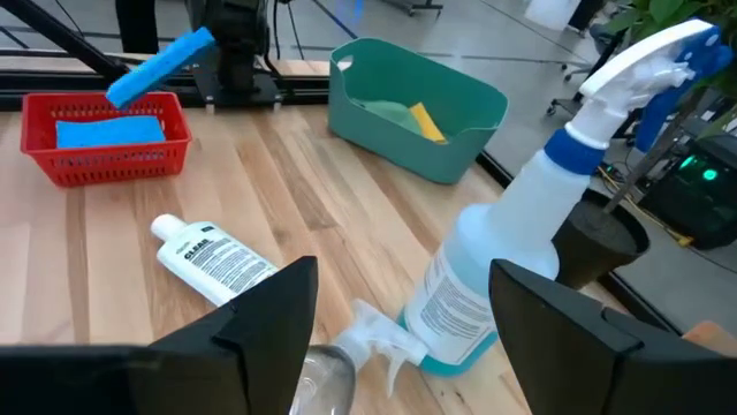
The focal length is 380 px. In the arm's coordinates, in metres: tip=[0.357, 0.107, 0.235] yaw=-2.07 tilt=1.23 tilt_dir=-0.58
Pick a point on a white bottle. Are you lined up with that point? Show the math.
White bottle: at (215, 264)
Where the gripper would land, going straight down: below the image
Offset right in the image ~ -0.111 m
Offset up in the image ~ 0.159 m
Image right, in the arm's axes = (cos(yaw), sin(yaw)) = (cos(-2.07), sin(-2.07)) = (-0.479, -0.878)
Image up, in the arm's axes = (-sin(yaw), cos(yaw)) = (0.878, -0.479)
Move = offset right * image right + offset up * image up = -0.111 * (-0.479, -0.878) + 0.159 * (0.878, -0.479) = (0.193, 0.021) m
Target = tip + move = (0.357, 0.107) + (0.193, 0.021) = (0.550, 0.128) m
Distance to move = sqrt(0.193**2 + 0.021**2) = 0.194 m
Lined up (within 0.02 m)? 0.194 >= 0.02, so no
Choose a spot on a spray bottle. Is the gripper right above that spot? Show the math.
Spray bottle: at (504, 229)
Where the gripper would land, going straight down: below the image
Offset right in the image ~ 0.104 m
Offset up in the image ~ 0.122 m
Image right, in the arm's axes = (cos(yaw), sin(yaw)) = (cos(-2.07), sin(-2.07)) = (-0.479, -0.878)
Image up, in the arm's axes = (-sin(yaw), cos(yaw)) = (0.878, -0.479)
Move = offset right * image right + offset up * image up = 0.104 * (-0.479, -0.878) + 0.122 * (0.878, -0.479) = (0.057, -0.150) m
Target = tip + move = (0.357, 0.107) + (0.057, -0.150) = (0.414, -0.043) m
Distance to move = sqrt(0.057**2 + (-0.150)**2) = 0.160 m
Lined up (within 0.02 m)? 0.160 >= 0.02, so no
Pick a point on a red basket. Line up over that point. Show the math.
Red basket: at (90, 165)
Where the gripper would land, going straight down: below the image
Offset right in the image ~ -0.274 m
Offset up in the image ~ 0.262 m
Image right, in the arm's axes = (cos(yaw), sin(yaw)) = (cos(-2.07), sin(-2.07)) = (-0.479, -0.878)
Image up, in the arm's axes = (-sin(yaw), cos(yaw)) = (0.878, -0.479)
Move = offset right * image right + offset up * image up = -0.274 * (-0.479, -0.878) + 0.262 * (0.878, -0.479) = (0.361, 0.115) m
Target = tip + move = (0.357, 0.107) + (0.361, 0.115) = (0.718, 0.222) m
Distance to move = sqrt(0.361**2 + 0.115**2) = 0.379 m
Already lined up (within 0.02 m)? 0.379 >= 0.02, so no
